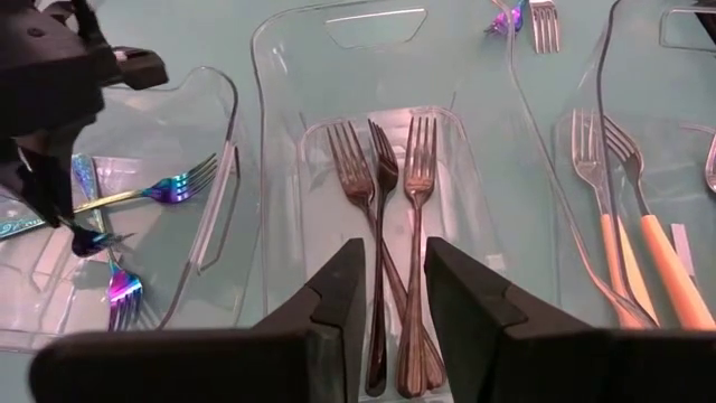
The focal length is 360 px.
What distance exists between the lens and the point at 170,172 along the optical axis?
1.037ft

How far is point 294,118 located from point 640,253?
295mm

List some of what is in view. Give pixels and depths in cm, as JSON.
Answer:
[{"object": "dark forks", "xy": [386, 190], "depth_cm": 29.4}]

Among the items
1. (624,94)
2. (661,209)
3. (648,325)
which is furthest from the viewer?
(624,94)

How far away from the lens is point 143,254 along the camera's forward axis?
283mm

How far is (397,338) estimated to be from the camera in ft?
0.811

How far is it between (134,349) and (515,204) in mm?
290

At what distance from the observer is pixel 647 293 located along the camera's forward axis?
25.2 cm

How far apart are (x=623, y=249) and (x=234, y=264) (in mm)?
287

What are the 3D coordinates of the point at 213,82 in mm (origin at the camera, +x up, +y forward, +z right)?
(115, 361, -142)

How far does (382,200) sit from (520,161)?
0.398 ft

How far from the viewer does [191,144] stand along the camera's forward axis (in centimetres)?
32.8

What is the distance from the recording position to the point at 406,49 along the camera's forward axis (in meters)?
0.369

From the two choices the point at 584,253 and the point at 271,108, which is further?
the point at 271,108

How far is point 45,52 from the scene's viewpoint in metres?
0.158

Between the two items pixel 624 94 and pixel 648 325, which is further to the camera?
pixel 624 94

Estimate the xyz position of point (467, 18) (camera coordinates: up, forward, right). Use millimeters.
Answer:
(190, 385, 114)

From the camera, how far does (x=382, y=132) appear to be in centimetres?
31.9
